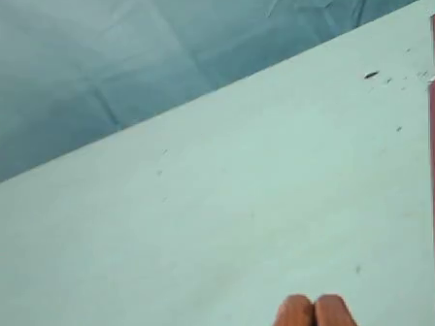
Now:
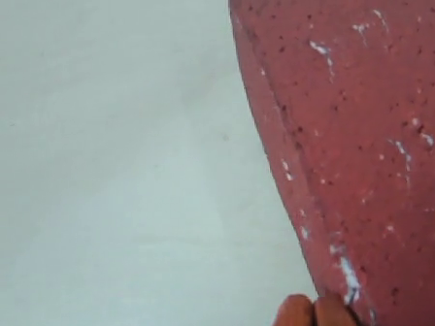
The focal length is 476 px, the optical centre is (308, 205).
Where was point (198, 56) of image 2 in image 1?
[207, 275]
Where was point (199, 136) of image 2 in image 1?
[205, 324]
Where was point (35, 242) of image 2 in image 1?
out of view
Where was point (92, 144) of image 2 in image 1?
out of view
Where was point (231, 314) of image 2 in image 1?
out of view
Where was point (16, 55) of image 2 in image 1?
[115, 287]
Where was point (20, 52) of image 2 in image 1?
[117, 285]
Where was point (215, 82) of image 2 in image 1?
[215, 290]
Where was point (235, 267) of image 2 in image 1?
out of view
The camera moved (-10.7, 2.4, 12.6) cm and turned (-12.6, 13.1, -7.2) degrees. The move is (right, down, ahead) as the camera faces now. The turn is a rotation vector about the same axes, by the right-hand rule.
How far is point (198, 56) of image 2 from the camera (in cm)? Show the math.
Same point in image 1: (207, 275)
Lens distortion: small
Without the rotation = (207, 275) rotated by (12.6, -13.1, 7.2) degrees = (84, 149)
Shift in x = 84 - 198 = -114 px
Pixels from centre = 84 - 308 = -224 px
Depth = (focal length * move right - pixels from centre * move ahead) / shift = (476 * (-10.7) - (-224) * 12.6) / (-114) = (-5093.2 - (-2822.4)) / (-114) = -2270.8 / (-114) = 19.9 cm
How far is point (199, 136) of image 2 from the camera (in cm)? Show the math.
Same point in image 1: (205, 324)
Lens distortion: small
Without the rotation = (205, 324) rotated by (12.6, -13.1, 7.2) degrees = (79, 200)
Shift in x = 79 - 199 = -120 px
Pixels from centre = 79 - 308 = -229 px
Depth = (focal length * move right - pixels from centre * move ahead) / shift = (476 * (-10.7) - (-229) * 12.6) / (-120) = (-5093.2 - (-2885.4)) / (-120) = -2207.8 / (-120) = 18.4 cm
